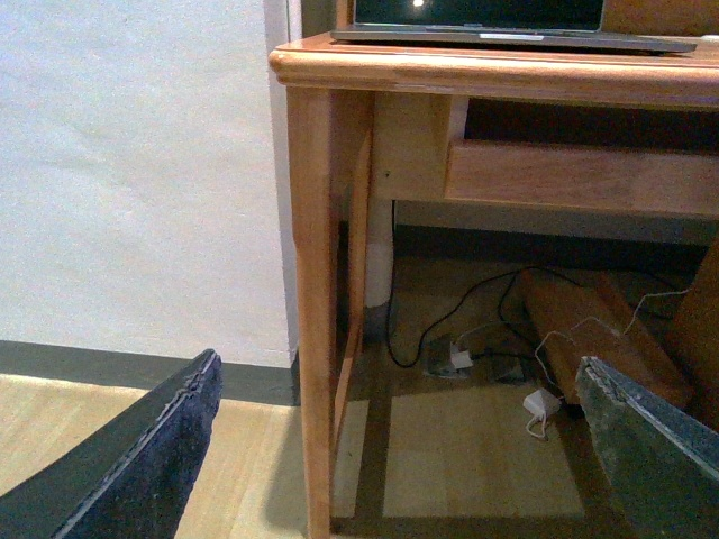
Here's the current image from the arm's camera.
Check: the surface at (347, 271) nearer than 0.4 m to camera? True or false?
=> false
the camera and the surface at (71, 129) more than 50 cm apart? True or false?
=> true
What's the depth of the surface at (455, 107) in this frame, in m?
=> 0.379 m
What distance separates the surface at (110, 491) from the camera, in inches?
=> 2.5 in
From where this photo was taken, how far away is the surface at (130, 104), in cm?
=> 65.4 cm
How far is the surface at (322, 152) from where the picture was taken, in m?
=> 0.377 m
